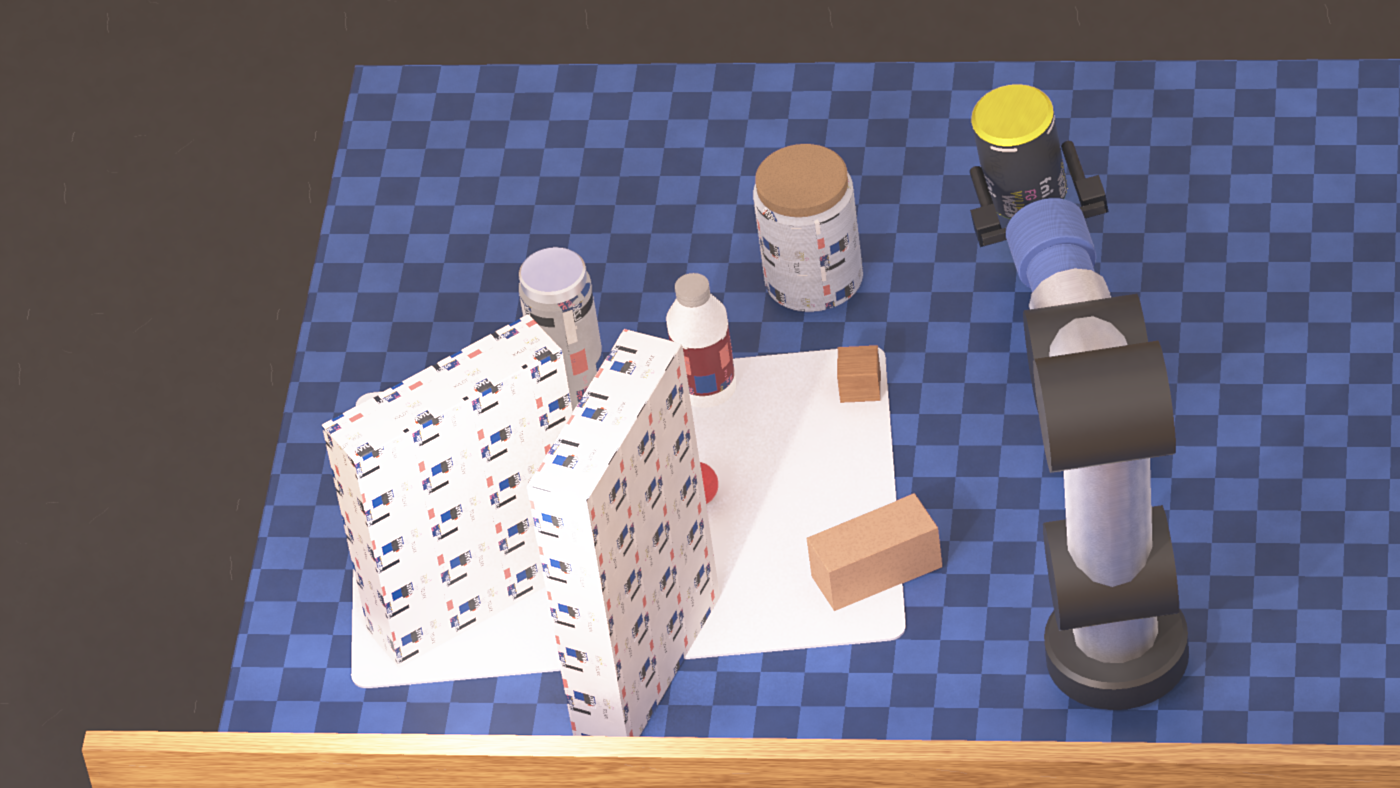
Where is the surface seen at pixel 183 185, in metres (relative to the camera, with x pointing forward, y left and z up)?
(6.657, 0.607, 0.245)

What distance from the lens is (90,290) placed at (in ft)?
21.493

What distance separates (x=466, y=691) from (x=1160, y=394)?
730mm

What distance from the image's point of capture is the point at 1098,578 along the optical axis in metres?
4.682

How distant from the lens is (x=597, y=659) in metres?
4.717

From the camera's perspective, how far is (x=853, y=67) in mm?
5355

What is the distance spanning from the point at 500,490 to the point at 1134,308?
1.897ft

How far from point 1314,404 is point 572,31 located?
1.959 m

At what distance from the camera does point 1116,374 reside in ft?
14.713

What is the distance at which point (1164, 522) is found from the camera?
470.0 centimetres

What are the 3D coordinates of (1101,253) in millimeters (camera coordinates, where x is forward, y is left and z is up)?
(5151, -365, 128)

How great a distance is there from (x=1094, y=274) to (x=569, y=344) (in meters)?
0.467

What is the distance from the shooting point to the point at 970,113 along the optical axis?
17.372ft

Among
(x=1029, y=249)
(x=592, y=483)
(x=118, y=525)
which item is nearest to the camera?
(x=592, y=483)

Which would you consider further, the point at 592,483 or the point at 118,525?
the point at 118,525

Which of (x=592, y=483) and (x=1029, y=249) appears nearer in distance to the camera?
(x=592, y=483)

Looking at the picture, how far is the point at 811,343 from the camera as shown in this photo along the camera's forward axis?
5110mm

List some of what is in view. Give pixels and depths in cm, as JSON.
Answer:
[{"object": "jar", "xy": [807, 228], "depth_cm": 505.3}, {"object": "bottle", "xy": [702, 341], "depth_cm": 500.3}]
